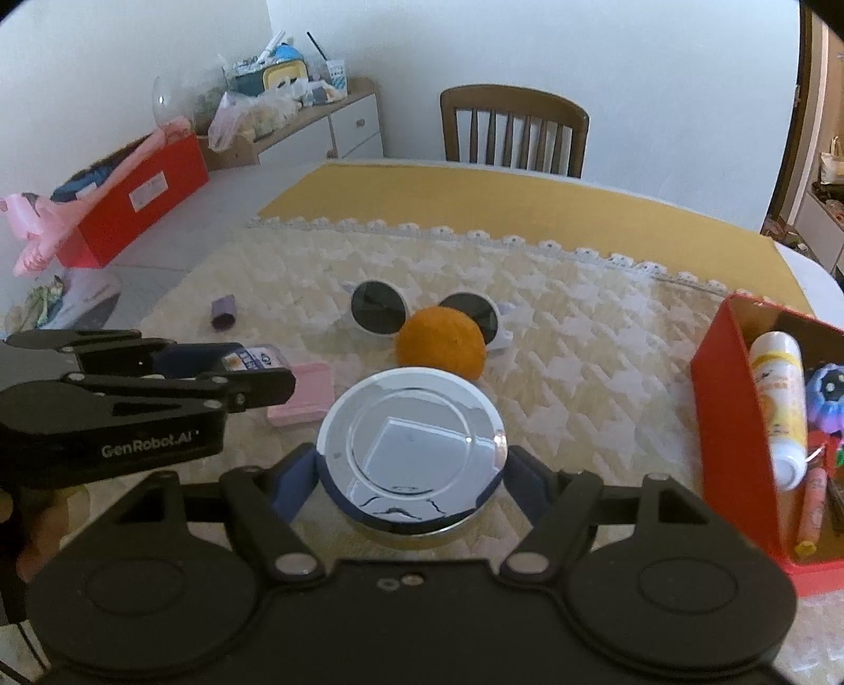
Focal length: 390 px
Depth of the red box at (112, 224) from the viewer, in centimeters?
about 44.4 centimeters
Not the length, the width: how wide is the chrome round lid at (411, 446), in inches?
about 2.4 inches
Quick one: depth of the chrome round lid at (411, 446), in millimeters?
about 127 millimeters
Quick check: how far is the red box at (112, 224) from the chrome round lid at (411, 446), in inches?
about 23.8 inches
